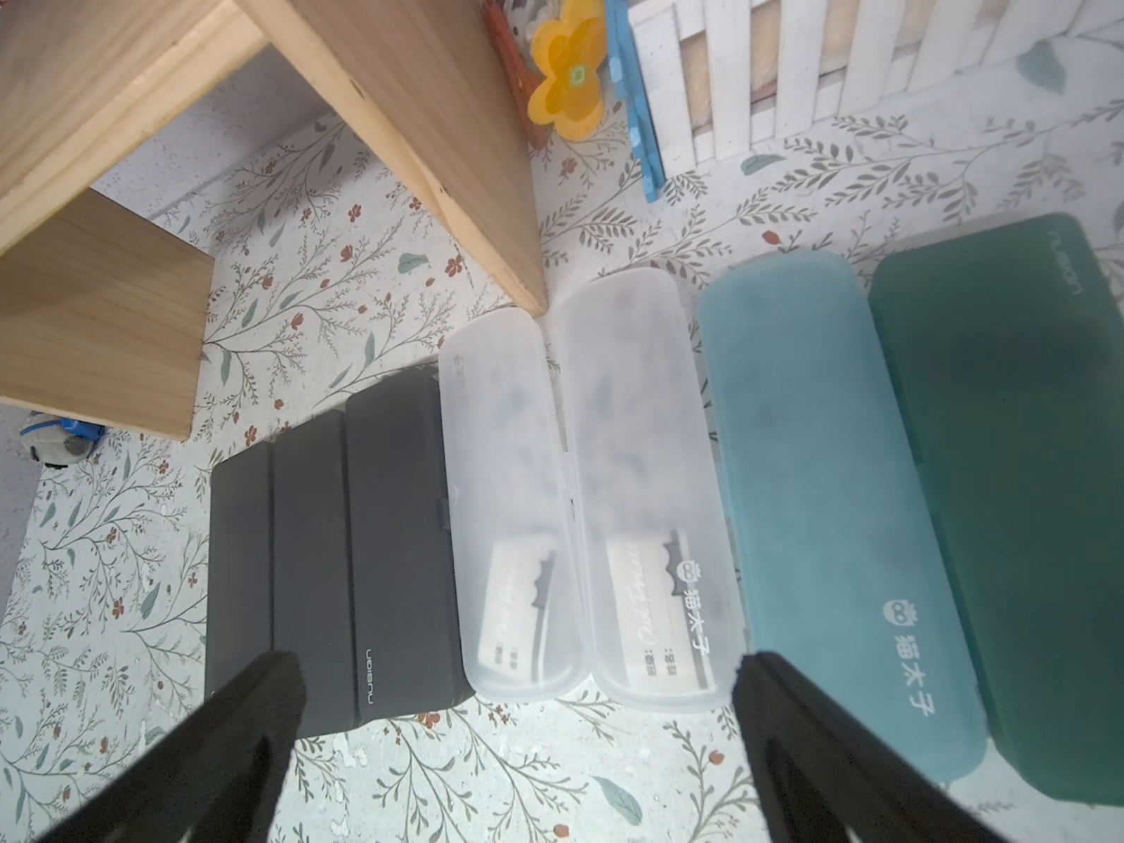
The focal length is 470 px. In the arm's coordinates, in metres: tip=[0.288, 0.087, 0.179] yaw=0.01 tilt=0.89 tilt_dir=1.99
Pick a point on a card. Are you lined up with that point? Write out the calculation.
Card: pixel (659, 605)
Where the gripper would land if it went straight down: (667, 626)
Offset right in the picture: about -0.003 m
Offset up in the picture: about 0.009 m
Picture right, in the arm's axes = (cos(yaw), sin(yaw)) = (cos(0.01), sin(0.01)) = (1.000, 0.010)
Picture up, in the arm's axes = (-sin(yaw), cos(yaw)) = (-0.010, 1.000)
Move = offset right * picture right + offset up * picture up = -0.003 * (1.000, 0.010) + 0.009 * (-0.010, 1.000) = (-0.003, 0.009) m
New position = tip + move = (0.288, 0.087) + (-0.003, 0.009) = (0.285, 0.096) m
Length of the move = sqrt((-0.003)^2 + 0.009^2) = 0.009 m
Lined up (within 0.02 m)? 0.009 < 0.02, so yes
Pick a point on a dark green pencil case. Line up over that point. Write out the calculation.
Dark green pencil case: pixel (1054, 474)
Where the gripper would land if it went straight down: (667, 626)
Offset right in the picture: about 0.151 m
Offset up in the picture: about 0.055 m
Picture right, in the arm's axes = (cos(yaw), sin(yaw)) = (cos(0.01), sin(0.01)) = (1.000, 0.010)
Picture up, in the arm's axes = (-sin(yaw), cos(yaw)) = (-0.010, 1.000)
Move = offset right * picture right + offset up * picture up = 0.151 * (1.000, 0.010) + 0.055 * (-0.010, 1.000) = (0.150, 0.057) m
New position = tip + move = (0.288, 0.087) + (0.150, 0.057) = (0.438, 0.144) m
Length of the move = sqrt(0.150^2 + 0.057^2) = 0.160 m
Lined up before the move (within 0.02 m)? 0.160 >= 0.02, so no
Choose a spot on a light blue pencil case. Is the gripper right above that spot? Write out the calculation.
Light blue pencil case: pixel (821, 474)
Where the gripper would land if it went straight down: (667, 626)
Offset right in the picture: about 0.078 m
Offset up in the picture: about 0.065 m
Picture right, in the arm's axes = (cos(yaw), sin(yaw)) = (cos(0.01), sin(0.01)) = (1.000, 0.010)
Picture up, in the arm's axes = (-sin(yaw), cos(yaw)) = (-0.010, 1.000)
Move = offset right * picture right + offset up * picture up = 0.078 * (1.000, 0.010) + 0.065 * (-0.010, 1.000) = (0.077, 0.066) m
New position = tip + move = (0.288, 0.087) + (0.077, 0.066) = (0.365, 0.153) m
Length of the move = sqrt(0.077^2 + 0.066^2) = 0.101 m
Lined up (within 0.02 m)? 0.101 >= 0.02, so no
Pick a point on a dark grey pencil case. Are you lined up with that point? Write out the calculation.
Dark grey pencil case: pixel (396, 525)
Where the gripper would land if it went straight down: (667, 626)
Offset right in the picture: about -0.167 m
Offset up in the picture: about 0.052 m
Picture right, in the arm's axes = (cos(yaw), sin(yaw)) = (cos(0.01), sin(0.01)) = (1.000, 0.010)
Picture up, in the arm's axes = (-sin(yaw), cos(yaw)) = (-0.010, 1.000)
Move = offset right * picture right + offset up * picture up = -0.167 * (1.000, 0.010) + 0.052 * (-0.010, 1.000) = (-0.168, 0.050) m
New position = tip + move = (0.288, 0.087) + (-0.168, 0.050) = (0.120, 0.137) m
Length of the move = sqrt((-0.168)^2 + 0.050^2) = 0.175 m
Lined up (within 0.02 m)? 0.175 >= 0.02, so no
